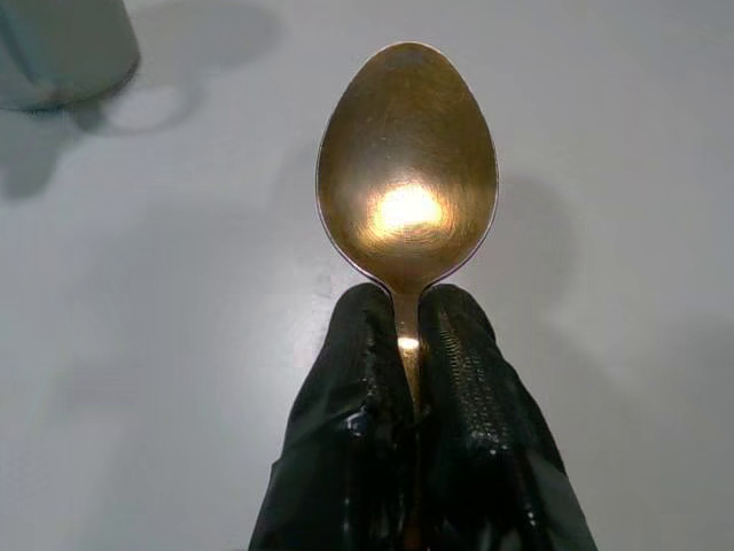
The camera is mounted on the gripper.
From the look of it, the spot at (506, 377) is 71 mm from the camera.
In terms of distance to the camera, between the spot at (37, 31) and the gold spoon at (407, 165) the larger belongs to the spot at (37, 31).
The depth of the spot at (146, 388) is 135 mm.
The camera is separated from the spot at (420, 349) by 86 mm.
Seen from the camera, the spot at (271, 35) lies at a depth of 255 mm.
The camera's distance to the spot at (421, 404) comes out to 74 mm.
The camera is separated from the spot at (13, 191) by 180 mm.
